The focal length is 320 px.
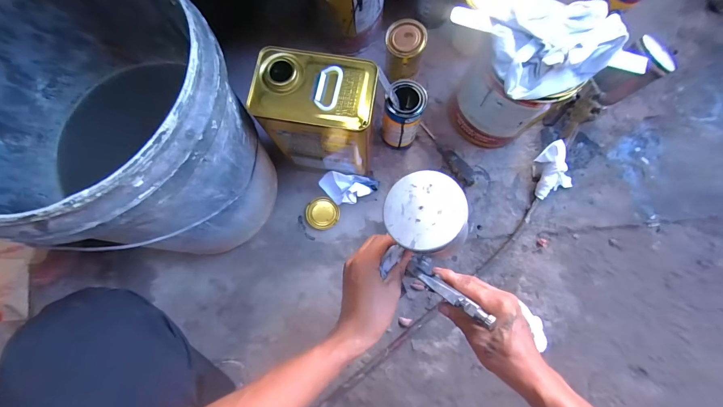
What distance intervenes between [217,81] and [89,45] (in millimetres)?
264

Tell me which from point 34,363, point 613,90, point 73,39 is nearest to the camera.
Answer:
point 34,363

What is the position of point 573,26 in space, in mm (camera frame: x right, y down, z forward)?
(290, -242, 438)

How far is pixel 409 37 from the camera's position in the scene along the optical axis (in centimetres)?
56.9

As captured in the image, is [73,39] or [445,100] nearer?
[73,39]

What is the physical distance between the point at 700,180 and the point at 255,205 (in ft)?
2.808

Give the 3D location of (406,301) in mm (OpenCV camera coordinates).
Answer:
(88, 189, 621)

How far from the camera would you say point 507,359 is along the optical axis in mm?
351

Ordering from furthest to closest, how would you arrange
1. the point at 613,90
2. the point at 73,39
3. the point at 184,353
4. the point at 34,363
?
the point at 613,90 > the point at 73,39 > the point at 184,353 > the point at 34,363

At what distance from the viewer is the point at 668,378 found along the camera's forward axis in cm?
59.1

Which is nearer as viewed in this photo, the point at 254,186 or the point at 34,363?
the point at 34,363

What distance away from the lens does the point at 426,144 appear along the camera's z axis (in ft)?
2.204

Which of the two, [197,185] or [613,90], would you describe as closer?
[197,185]

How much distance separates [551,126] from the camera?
662mm

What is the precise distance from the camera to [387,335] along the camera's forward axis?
61.7cm

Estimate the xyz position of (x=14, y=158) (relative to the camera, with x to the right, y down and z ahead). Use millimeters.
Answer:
(-444, -57, 410)

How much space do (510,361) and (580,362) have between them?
1.233 ft

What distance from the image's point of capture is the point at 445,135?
2.291 ft

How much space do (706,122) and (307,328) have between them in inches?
35.52

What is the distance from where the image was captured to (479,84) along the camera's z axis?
517 mm

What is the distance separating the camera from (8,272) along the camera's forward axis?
0.430 m

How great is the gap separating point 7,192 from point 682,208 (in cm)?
107.8

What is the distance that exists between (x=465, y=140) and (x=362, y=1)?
33.7cm
